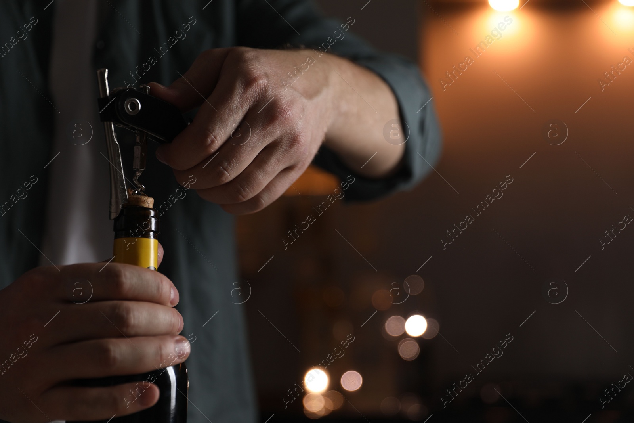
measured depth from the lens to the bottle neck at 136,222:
46.6 cm.
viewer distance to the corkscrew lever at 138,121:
47.1 cm.
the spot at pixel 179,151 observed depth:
49.6 cm.
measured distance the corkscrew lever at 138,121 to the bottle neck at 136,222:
6.7 cm.
